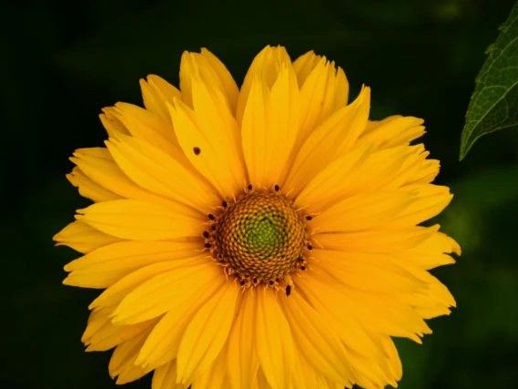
[INFO] the green center disc camera distance: 18cm
[INFO] the yellow flower distance to camera: 18cm
[INFO] camera-nearest of the surface at (358,190) and the surface at (503,322): the surface at (358,190)
[INFO] the yellow petal seen at (125,261) observed depth: 18cm
